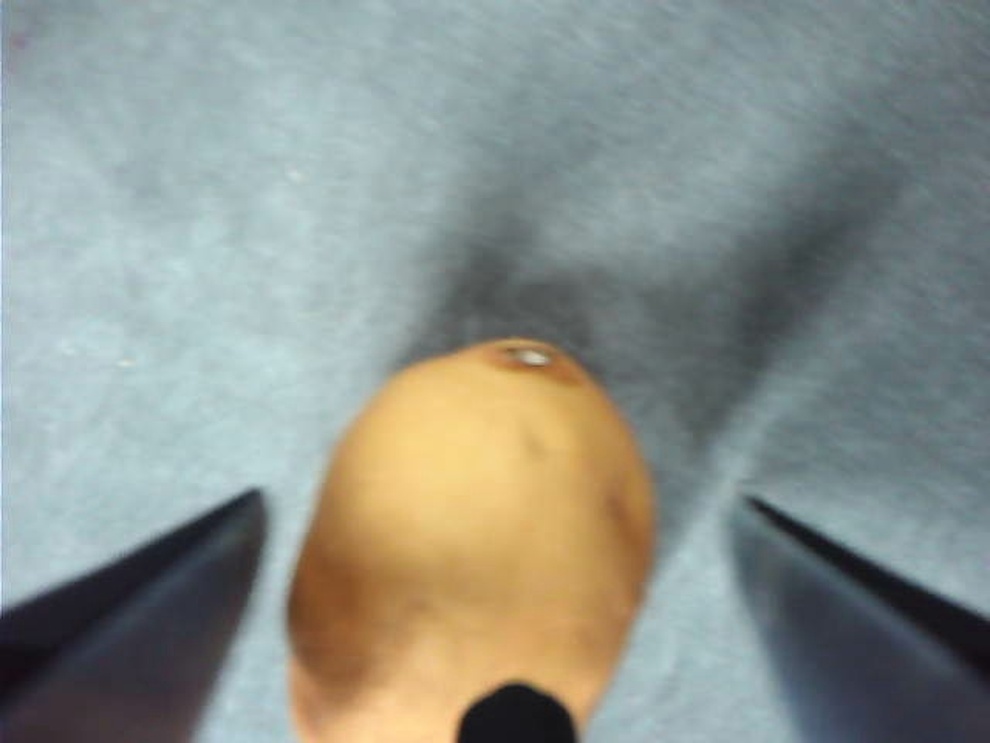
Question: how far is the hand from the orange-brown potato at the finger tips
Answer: Looks like 1.5 inches.

